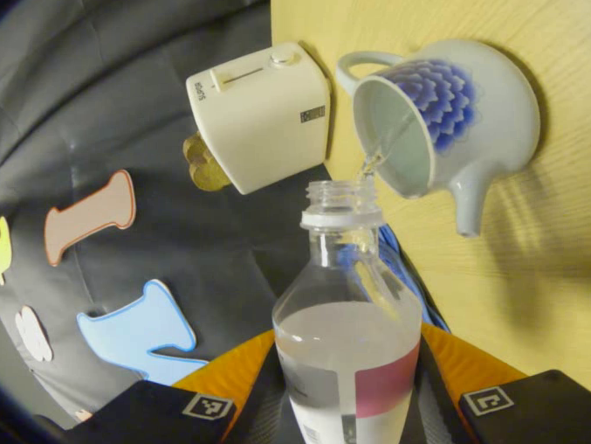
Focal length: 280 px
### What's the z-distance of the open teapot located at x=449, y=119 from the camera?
75 mm

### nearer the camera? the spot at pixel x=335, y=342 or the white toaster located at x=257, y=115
the spot at pixel x=335, y=342

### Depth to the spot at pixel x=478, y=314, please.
218 mm

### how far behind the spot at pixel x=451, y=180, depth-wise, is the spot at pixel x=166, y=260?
394 mm

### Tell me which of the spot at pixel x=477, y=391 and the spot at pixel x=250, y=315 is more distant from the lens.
the spot at pixel x=250, y=315

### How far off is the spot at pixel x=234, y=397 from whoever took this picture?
82 mm

